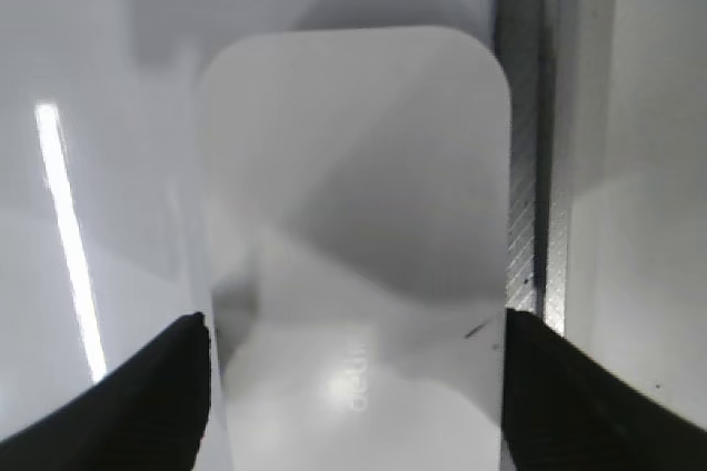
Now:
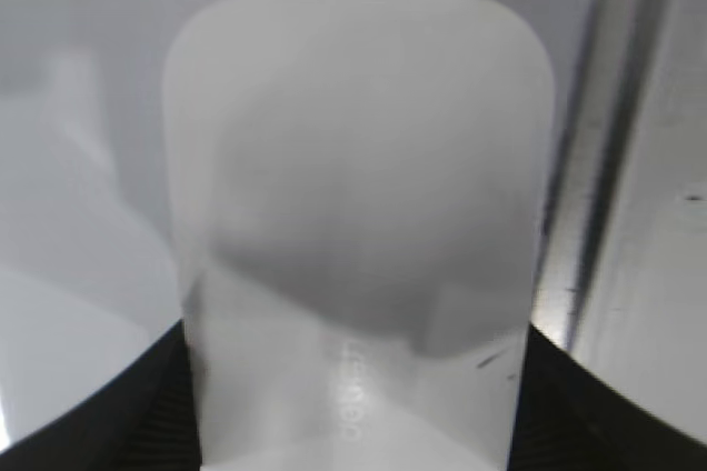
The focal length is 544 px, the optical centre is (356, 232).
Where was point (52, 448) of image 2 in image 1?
on the gripper
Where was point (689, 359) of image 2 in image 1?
out of view
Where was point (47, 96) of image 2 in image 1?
out of view
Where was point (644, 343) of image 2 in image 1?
out of view
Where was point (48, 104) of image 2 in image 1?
out of view
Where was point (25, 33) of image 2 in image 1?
out of view
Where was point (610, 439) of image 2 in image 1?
on the gripper
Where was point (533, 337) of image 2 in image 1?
on the gripper
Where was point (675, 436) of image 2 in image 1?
on the gripper
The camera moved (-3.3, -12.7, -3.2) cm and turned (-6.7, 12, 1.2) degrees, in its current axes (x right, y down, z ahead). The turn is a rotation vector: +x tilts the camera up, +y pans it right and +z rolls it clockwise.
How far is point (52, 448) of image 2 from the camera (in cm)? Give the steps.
Same point in image 1: it moves with the camera, so can't triangulate
Estimated depth ≈ 7.2 cm
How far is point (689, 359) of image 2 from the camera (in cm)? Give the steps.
Same point in image 1: out of view, so can't triangulate
Estimated depth ≈ 15.0 cm
